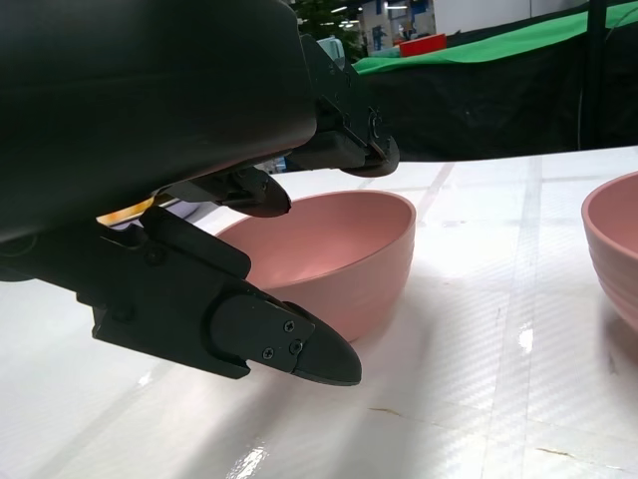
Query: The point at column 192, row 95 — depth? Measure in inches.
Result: 2.5 inches.
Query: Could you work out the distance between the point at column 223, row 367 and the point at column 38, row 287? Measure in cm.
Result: 41.0 centimetres.
